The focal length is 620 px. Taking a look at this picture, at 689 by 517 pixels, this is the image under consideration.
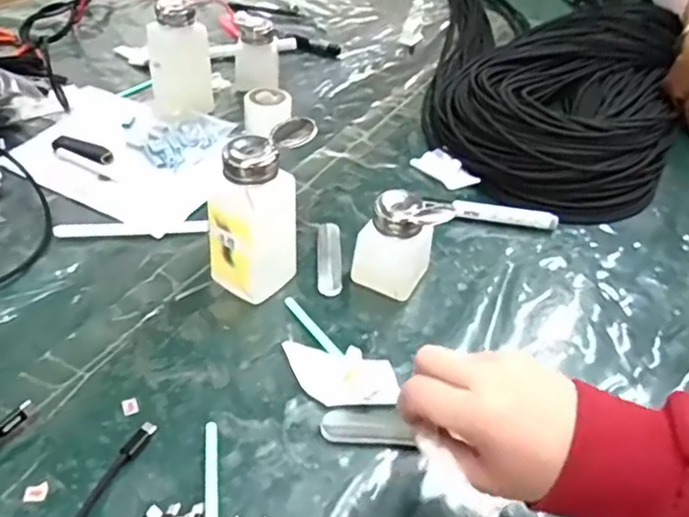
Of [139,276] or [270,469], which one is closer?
[270,469]

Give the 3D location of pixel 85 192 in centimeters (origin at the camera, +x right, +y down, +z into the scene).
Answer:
(-25.0, -6.4, 59.5)

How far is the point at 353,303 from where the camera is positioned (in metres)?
0.507

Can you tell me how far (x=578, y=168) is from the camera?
61.4 cm

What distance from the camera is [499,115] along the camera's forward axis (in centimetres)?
65.0

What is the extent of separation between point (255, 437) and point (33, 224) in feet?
0.997

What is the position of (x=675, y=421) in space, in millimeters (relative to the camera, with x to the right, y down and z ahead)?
(162, 80, 309)

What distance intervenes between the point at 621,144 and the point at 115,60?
0.628 metres

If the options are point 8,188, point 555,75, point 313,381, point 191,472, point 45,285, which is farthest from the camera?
point 555,75

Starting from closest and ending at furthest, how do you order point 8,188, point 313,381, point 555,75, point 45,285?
point 313,381 → point 45,285 → point 8,188 → point 555,75

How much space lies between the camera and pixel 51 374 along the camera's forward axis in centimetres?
43.1

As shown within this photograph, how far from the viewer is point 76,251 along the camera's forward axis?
53.3 centimetres

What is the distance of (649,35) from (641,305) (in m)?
0.502

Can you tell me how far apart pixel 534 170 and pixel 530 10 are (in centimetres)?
102.9

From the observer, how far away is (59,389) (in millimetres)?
422

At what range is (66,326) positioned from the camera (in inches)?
18.28

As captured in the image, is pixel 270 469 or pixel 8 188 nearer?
pixel 270 469

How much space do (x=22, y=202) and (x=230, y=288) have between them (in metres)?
0.235

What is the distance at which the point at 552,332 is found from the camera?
50.2 cm

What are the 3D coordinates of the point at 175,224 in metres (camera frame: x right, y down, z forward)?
(-0.154, -0.031, 0.565)

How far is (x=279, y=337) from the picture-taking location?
47.2cm

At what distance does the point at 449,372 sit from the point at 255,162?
208mm

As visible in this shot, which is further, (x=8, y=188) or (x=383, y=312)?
(x=8, y=188)
